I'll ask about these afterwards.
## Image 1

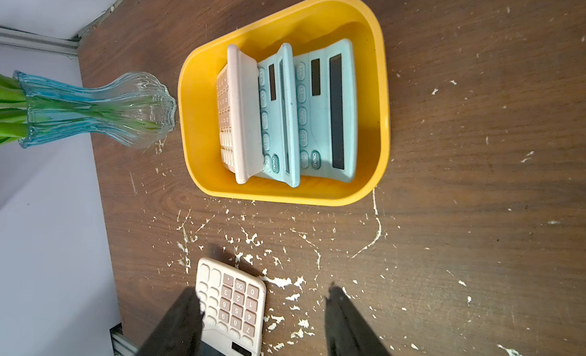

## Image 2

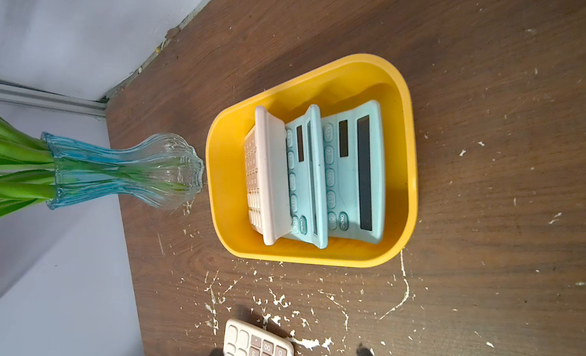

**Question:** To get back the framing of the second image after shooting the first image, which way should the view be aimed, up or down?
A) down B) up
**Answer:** B

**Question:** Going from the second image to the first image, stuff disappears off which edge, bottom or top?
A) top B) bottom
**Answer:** A

